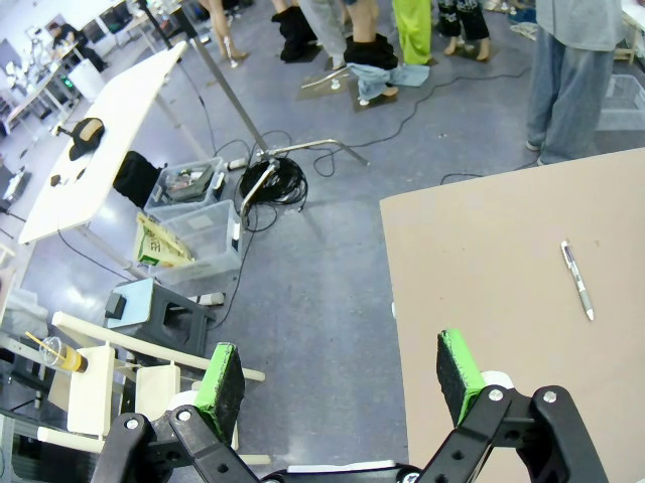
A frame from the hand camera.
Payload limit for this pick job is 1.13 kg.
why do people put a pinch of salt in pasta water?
It seasons the pasta as it cooks.

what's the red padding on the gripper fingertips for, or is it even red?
not red, it's green

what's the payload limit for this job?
The payload limit is 1.13 kg.

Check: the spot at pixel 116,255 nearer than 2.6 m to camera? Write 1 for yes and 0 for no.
1

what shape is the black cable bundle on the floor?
a round coil

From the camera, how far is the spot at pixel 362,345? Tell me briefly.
The depth at the spot at pixel 362,345 is 1.44 m.

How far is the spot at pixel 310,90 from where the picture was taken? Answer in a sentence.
By my estimate, the spot at pixel 310,90 is 2.50 m from the camera.

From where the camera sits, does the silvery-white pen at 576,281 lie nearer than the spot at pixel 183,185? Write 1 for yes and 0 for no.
1

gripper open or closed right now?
The gripper is open.

